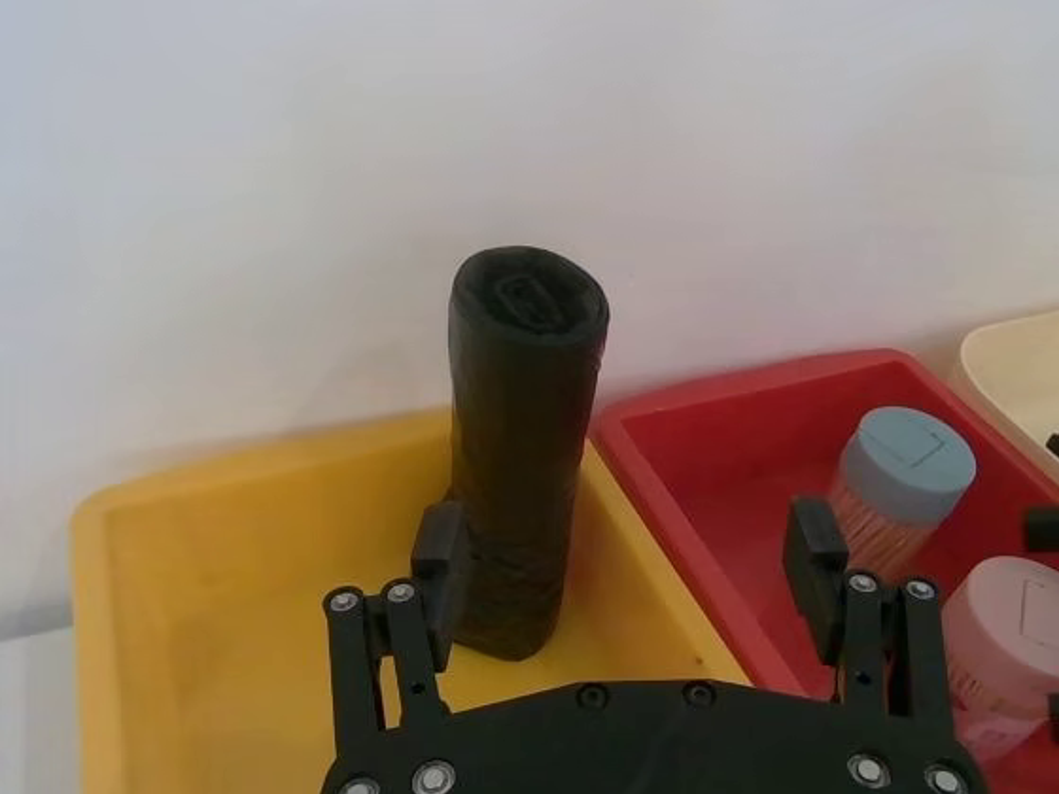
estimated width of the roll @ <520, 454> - 4 centimeters.
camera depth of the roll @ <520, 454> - 22 centimeters.
